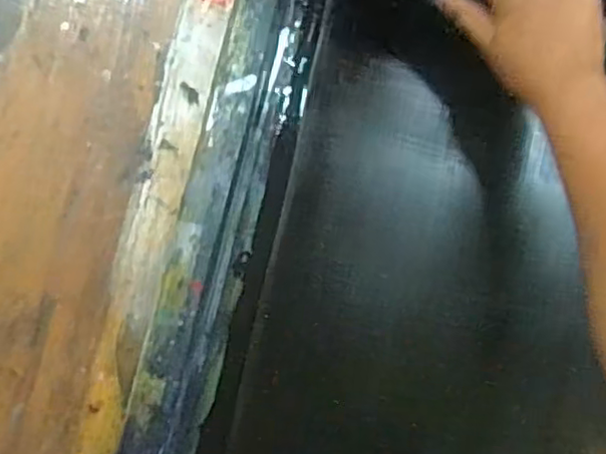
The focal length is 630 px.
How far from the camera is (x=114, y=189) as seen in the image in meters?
0.580

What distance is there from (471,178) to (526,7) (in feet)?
0.472

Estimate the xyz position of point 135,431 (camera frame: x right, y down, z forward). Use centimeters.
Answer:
(-11.6, 15.0, 47.0)

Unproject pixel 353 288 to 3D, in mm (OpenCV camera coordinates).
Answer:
(46, 54, 535)

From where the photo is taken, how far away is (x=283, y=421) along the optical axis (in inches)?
20.01

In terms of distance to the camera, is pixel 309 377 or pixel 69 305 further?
pixel 69 305

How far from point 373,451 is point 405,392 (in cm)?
5.8

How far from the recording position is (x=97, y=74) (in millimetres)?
589

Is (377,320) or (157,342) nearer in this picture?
(157,342)

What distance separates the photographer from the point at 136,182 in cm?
57.9

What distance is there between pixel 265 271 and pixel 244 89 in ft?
0.461

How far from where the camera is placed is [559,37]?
1.444ft

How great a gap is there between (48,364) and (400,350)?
294 mm

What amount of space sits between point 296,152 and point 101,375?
0.250m

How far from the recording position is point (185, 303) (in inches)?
19.10

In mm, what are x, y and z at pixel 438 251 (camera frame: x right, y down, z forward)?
(121, 22, 539)

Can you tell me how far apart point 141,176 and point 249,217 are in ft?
0.351

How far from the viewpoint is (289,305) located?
525 millimetres

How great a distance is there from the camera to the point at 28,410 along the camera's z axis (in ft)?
1.845

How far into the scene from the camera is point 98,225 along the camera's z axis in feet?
1.896
